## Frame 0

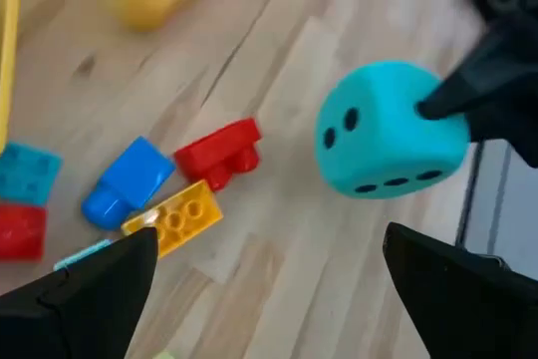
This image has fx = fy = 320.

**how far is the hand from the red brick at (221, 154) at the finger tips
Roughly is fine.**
~14 centimeters

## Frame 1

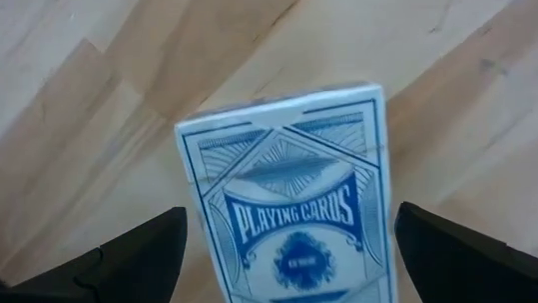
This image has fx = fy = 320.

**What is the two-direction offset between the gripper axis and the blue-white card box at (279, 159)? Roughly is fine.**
Left: 0 centimeters and up: 2 centimeters

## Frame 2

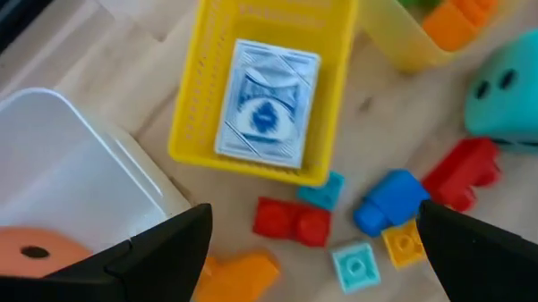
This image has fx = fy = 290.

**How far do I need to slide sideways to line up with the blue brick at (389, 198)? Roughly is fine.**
Right: 7 centimeters

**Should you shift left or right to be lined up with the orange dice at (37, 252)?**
Left

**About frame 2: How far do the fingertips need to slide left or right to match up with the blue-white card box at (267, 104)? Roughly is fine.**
Left: 3 centimeters

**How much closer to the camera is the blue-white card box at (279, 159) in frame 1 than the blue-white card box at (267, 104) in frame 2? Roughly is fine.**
12 centimeters

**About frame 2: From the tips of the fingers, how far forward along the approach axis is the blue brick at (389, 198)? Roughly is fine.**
~11 centimeters

